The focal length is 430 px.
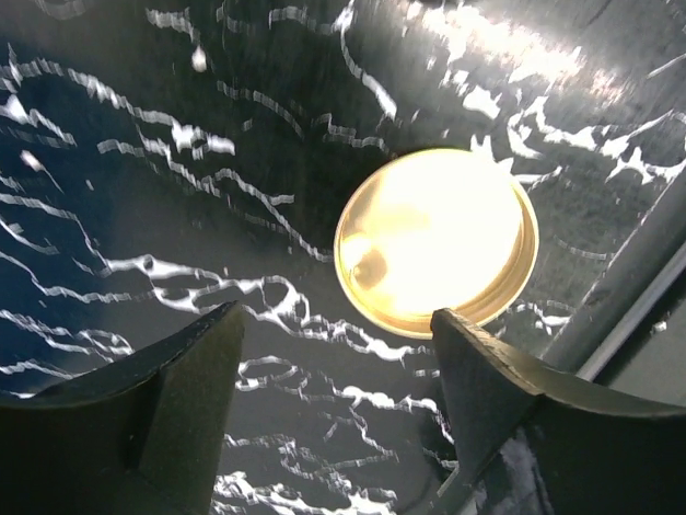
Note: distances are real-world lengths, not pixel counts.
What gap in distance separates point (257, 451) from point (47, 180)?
0.605 feet

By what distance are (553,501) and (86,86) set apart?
8.04 inches

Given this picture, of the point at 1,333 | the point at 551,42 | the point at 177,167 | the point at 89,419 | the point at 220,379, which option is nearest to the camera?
the point at 89,419

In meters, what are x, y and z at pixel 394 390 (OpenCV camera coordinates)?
(0.028, 0.072, 0.230)

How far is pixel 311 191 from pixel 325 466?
17.2cm

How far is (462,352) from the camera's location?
4.63 inches

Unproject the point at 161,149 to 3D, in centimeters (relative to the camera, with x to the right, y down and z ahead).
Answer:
(-7.7, -4.6, 18.1)

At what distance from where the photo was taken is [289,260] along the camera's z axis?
200mm

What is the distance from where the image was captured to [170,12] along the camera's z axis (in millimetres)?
159

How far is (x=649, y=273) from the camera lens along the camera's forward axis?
195 millimetres

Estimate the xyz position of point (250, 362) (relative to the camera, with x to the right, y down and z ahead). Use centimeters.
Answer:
(-5.0, 5.6, 22.7)

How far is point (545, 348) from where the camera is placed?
0.700 feet

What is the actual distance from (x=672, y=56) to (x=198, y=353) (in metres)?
0.192

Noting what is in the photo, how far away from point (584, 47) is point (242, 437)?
256 millimetres

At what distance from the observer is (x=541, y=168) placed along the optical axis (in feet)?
0.574

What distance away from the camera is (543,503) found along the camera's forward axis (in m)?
0.072

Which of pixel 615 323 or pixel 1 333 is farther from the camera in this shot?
pixel 1 333

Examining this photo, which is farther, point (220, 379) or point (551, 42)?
point (551, 42)

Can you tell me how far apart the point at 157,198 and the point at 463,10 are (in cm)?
14.6

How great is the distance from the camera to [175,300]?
213 mm

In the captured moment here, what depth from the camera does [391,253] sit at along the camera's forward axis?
0.195 meters

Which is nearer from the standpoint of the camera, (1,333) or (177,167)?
(177,167)

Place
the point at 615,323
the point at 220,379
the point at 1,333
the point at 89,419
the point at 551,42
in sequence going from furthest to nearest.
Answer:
the point at 1,333, the point at 615,323, the point at 551,42, the point at 220,379, the point at 89,419
